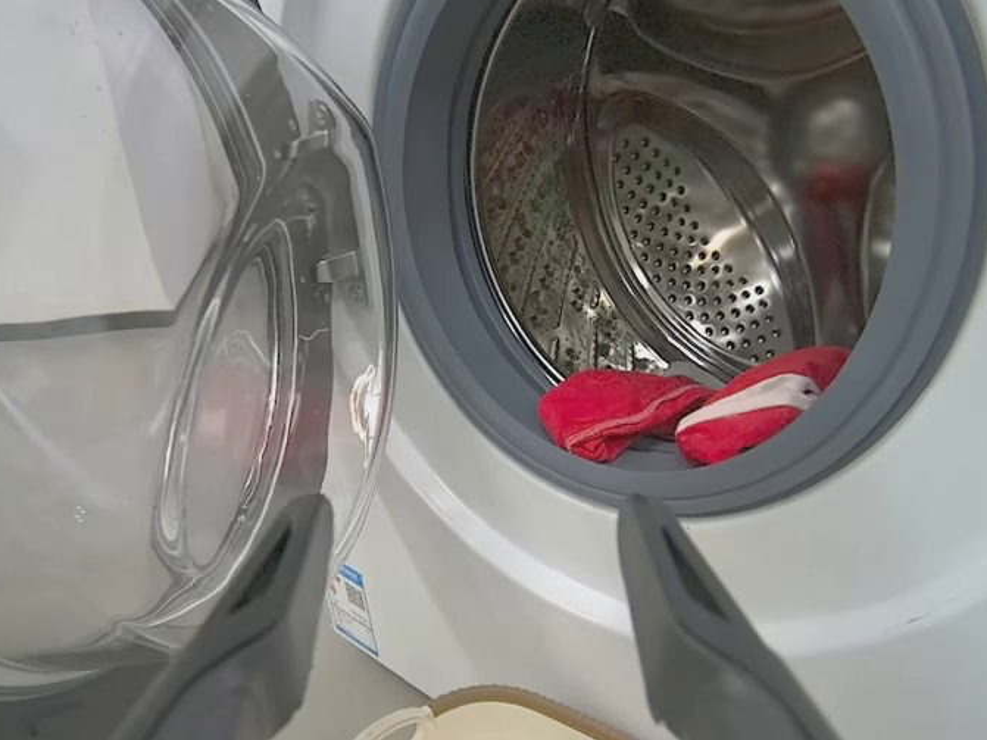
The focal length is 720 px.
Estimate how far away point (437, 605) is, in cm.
57.2
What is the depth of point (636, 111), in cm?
67.5
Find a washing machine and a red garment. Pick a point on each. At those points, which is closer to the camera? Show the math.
Washing machine: at (931, 118), depth ≈ 25.1 cm
Red garment: at (742, 417), depth ≈ 38.7 cm
Compare the depths: 25.1 < 38.7
Closer to the camera: washing machine
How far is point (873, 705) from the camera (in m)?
0.338
